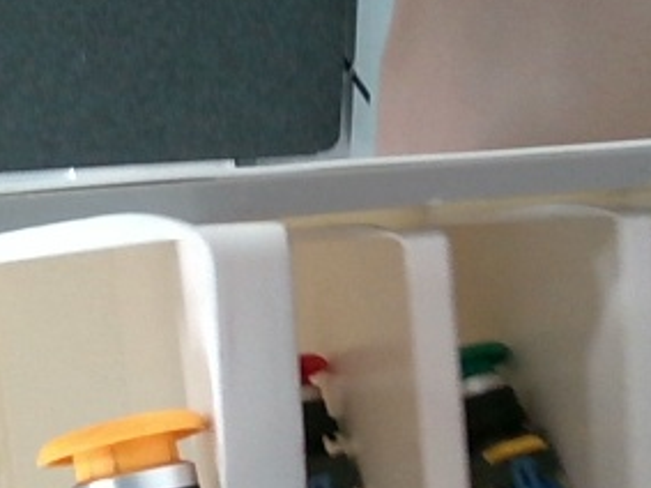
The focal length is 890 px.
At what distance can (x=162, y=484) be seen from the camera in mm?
184

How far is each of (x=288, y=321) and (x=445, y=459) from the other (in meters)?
0.119

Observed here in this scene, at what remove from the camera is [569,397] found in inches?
11.72

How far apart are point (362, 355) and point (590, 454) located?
0.082 meters

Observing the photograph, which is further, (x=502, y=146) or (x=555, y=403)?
(x=502, y=146)

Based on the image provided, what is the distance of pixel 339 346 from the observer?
0.314 metres

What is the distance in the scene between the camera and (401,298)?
0.784 feet

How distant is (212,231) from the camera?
13.3cm

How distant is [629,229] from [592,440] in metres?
0.077

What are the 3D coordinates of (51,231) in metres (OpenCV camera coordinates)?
(-0.060, -0.003, 0.196)

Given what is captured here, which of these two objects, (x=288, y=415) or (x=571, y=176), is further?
(x=571, y=176)

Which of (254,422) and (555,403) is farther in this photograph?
(555,403)

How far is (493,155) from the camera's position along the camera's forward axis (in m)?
0.231

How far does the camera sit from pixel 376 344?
0.894ft

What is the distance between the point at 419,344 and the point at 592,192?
2.50 inches

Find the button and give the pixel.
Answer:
(127, 486)

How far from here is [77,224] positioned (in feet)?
0.632

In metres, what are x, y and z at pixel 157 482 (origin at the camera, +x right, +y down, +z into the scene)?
(-0.035, 0.050, 0.184)
